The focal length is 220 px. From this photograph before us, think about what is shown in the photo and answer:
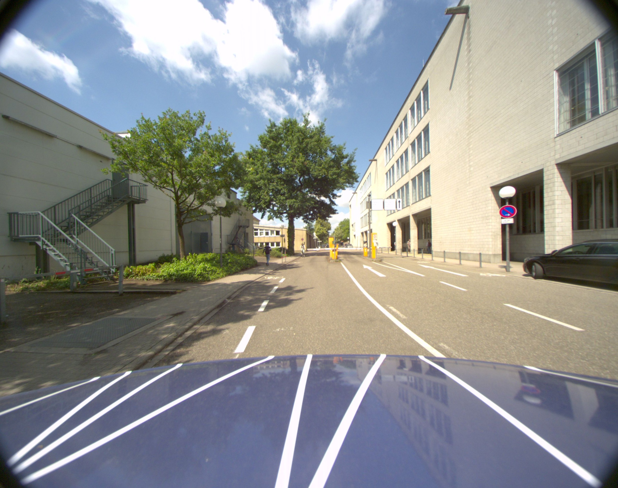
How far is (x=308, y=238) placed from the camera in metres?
55.7

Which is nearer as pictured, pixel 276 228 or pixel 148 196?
pixel 148 196

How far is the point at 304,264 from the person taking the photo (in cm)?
1750

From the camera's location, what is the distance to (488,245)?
13.7 metres

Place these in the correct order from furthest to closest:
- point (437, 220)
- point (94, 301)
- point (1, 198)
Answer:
point (437, 220)
point (1, 198)
point (94, 301)

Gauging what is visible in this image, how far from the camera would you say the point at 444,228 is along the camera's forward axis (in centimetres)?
1881

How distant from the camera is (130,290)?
7857 millimetres

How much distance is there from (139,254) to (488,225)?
73.6 ft

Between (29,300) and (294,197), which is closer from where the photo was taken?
(29,300)

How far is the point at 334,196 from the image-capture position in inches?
1148

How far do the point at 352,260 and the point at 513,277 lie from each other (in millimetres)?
11564

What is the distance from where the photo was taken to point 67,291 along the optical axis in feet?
24.4

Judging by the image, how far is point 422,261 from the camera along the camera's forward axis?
1799cm

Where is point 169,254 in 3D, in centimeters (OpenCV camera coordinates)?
(-1080, 66, 1671)

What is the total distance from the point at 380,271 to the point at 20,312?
13.0 meters

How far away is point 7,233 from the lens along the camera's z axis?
8.08 m

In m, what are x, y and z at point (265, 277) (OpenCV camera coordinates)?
(-2.30, 1.63, 11.23)

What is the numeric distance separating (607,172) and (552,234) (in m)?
4.01

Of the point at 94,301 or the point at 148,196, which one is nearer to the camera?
the point at 94,301

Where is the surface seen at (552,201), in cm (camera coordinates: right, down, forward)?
(1097, -204, 984)

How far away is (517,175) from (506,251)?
20.9 feet

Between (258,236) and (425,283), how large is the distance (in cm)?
4354

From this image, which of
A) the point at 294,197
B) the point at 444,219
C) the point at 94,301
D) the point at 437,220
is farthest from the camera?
the point at 294,197
